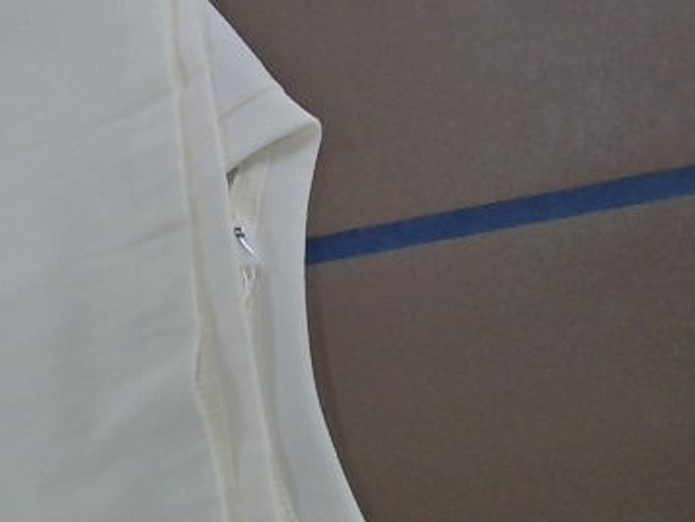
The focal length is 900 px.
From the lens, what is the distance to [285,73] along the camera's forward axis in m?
0.331

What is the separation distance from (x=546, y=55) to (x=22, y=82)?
19.5 centimetres

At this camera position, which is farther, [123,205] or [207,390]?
[123,205]

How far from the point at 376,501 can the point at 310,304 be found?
6.7cm

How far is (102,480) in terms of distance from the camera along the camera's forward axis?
27.0cm

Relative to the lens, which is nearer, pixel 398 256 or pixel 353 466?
pixel 353 466

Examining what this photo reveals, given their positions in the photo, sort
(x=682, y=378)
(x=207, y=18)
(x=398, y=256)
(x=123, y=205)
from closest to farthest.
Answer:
(x=682, y=378) < (x=398, y=256) < (x=123, y=205) < (x=207, y=18)

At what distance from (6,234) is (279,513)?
143 millimetres

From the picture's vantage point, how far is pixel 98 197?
0.316m

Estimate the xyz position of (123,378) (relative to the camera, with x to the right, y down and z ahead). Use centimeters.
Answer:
(-7.1, 3.7, 28.3)

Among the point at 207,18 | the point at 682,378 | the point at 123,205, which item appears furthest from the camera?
the point at 207,18

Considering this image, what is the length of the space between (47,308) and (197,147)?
7.5 cm

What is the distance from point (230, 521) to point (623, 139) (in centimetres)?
17.3

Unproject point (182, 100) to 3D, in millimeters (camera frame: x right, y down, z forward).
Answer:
(-60, -58, 330)

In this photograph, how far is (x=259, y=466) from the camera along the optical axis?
10.34 inches

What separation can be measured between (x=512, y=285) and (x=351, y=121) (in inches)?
3.29

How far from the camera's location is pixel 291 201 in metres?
0.302

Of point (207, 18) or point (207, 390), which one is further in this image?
point (207, 18)

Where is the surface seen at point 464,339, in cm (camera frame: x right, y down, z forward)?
(3.6, 2.4, 27.5)

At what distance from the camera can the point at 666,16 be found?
0.313 metres

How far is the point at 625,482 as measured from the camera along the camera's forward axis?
24.9 centimetres

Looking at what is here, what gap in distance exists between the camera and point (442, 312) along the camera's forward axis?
11.02 inches

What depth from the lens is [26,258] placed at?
0.311m
